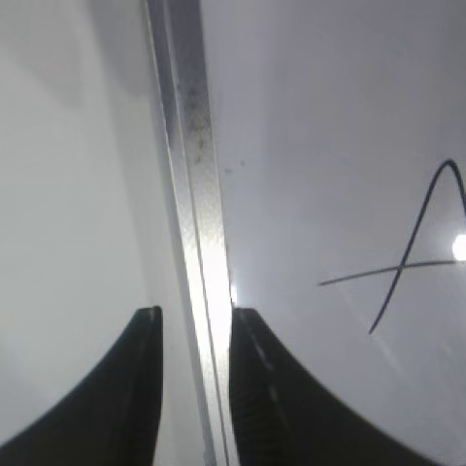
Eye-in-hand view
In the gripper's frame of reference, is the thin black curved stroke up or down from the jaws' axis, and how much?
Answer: It's 2.7 cm up.
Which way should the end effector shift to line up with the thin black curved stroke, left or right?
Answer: right
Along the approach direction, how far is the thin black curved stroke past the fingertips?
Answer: Around 8.8 cm forward.
